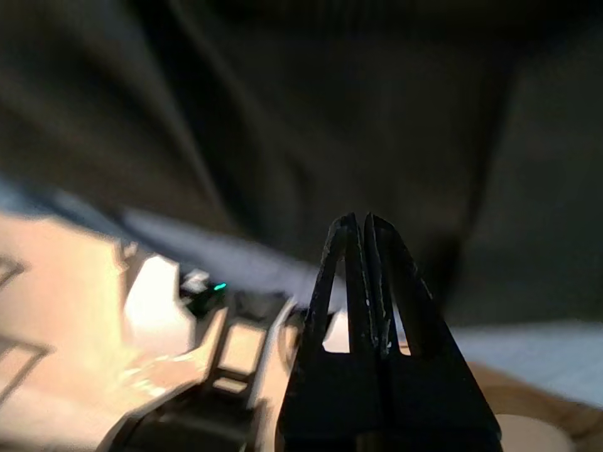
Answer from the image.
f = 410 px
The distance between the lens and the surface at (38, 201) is 28.7 centimetres.
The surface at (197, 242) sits 30.3 centimetres from the camera.
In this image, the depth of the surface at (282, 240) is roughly 24.0 centimetres.
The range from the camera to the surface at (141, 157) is 22.8 centimetres.
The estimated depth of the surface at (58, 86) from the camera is 21.0 centimetres.
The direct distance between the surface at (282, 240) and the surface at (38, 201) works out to 17.8 centimetres.
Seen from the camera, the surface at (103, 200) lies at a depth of 26.1 centimetres.
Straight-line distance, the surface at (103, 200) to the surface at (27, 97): 7.0 centimetres.
